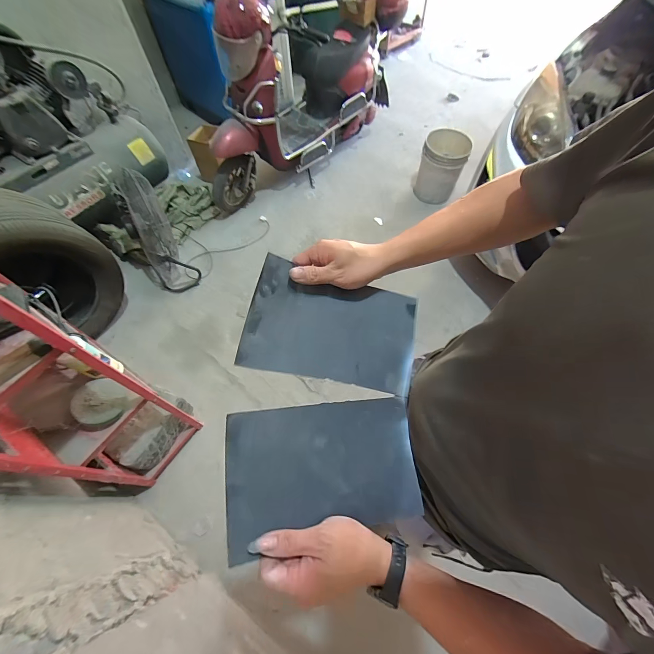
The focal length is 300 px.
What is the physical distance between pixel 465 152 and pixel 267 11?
4.067 ft

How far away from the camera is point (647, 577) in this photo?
0.162 m

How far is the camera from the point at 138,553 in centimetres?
94.1

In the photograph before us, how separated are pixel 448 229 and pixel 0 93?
1.944 m

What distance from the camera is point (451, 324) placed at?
1.646 metres

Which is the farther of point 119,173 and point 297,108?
point 297,108

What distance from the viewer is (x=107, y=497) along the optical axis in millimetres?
1107

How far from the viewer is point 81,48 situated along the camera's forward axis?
4.969 ft

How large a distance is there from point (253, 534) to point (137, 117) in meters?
2.236

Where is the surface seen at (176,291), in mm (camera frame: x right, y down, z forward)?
(-851, -198, 1708)

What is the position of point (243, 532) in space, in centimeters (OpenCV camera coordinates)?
(-8.2, 20.3, 29.9)

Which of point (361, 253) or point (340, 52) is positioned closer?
point (361, 253)

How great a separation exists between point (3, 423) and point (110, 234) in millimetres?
1260

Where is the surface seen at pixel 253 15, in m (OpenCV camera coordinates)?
(-0.310, -1.313, 1.278)

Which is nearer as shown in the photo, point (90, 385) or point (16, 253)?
point (90, 385)

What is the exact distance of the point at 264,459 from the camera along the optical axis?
12.93 inches

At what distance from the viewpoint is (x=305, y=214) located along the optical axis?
2064 mm

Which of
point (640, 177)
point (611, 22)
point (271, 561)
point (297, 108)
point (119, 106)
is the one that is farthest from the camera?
point (297, 108)

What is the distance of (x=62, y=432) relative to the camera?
0.951 metres

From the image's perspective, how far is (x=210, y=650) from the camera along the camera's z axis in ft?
2.529

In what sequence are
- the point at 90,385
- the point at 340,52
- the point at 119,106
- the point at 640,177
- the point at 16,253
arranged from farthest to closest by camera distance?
the point at 340,52
the point at 119,106
the point at 16,253
the point at 90,385
the point at 640,177

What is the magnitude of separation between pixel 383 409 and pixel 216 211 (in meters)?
1.993

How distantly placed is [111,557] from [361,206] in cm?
205.0
